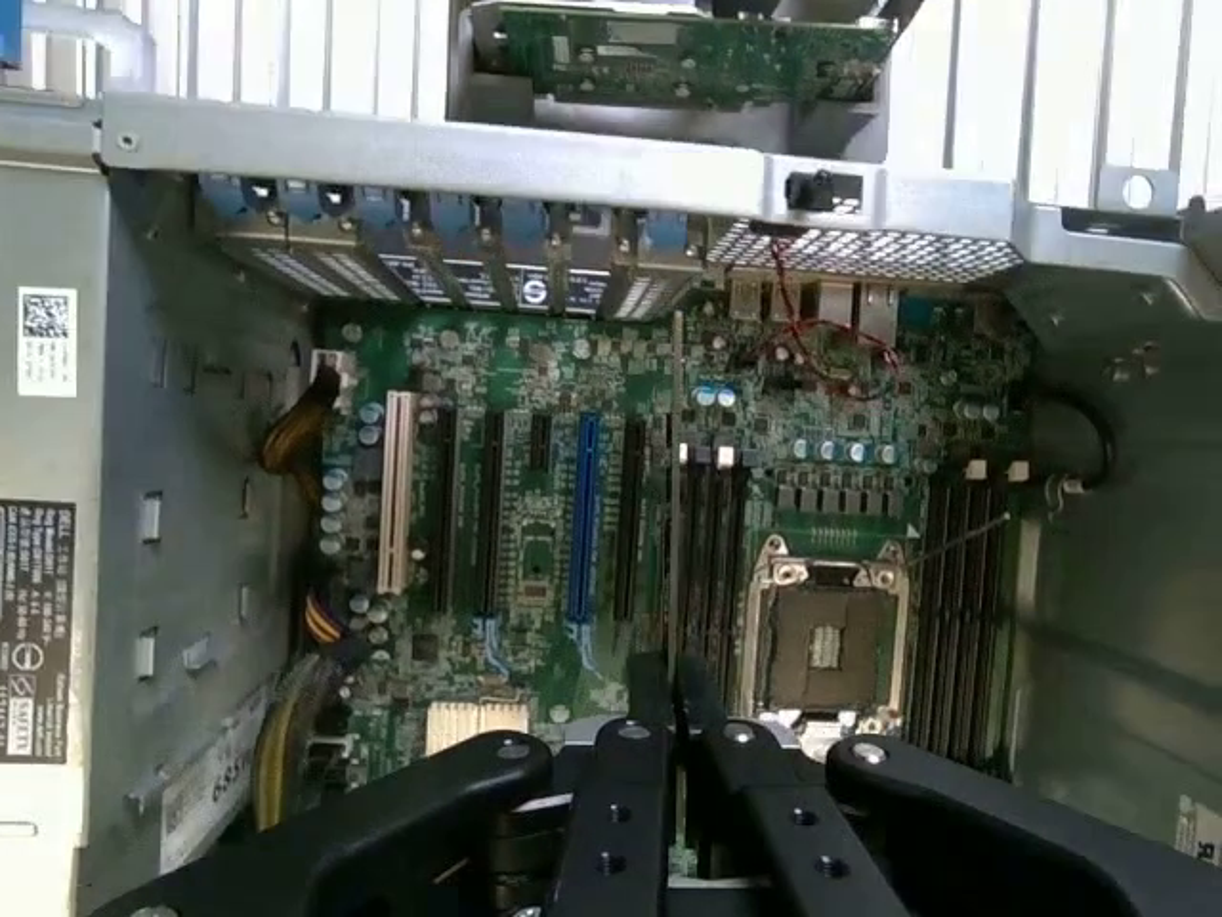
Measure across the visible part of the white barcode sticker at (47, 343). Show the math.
True size ~ 2.6 cm
Edge pixels: (47, 287), (47, 396)
Size in pixels = 396 - 287 = 109 px
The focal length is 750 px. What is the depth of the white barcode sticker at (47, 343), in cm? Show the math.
Depth = focal length * true size / size in pixels = 750 * 2.6 / 109 = 17.9 cm
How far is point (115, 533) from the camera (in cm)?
19.3
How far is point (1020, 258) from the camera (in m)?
0.213
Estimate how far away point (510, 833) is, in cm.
9.8
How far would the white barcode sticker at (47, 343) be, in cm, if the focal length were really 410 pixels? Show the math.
Depth = focal length * true size / size in pixels = 410 * 2.6 / 109 = 9.8 cm
